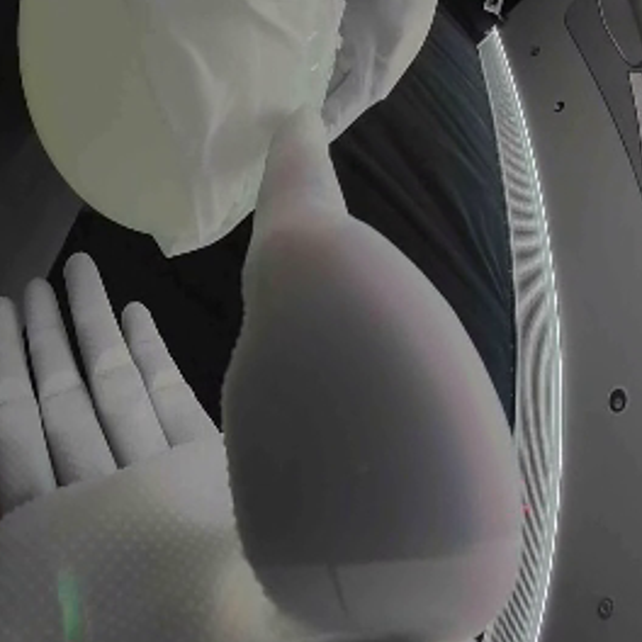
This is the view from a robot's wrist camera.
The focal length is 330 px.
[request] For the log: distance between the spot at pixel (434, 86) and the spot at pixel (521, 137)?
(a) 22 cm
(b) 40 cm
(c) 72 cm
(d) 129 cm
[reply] c
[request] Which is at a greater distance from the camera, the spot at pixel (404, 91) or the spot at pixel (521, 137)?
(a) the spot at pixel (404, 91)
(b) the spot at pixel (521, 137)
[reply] b
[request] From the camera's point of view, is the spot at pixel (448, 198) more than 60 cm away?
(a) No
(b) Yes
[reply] b
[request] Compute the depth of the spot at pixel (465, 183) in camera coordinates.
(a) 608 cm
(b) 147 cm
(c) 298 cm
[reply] b
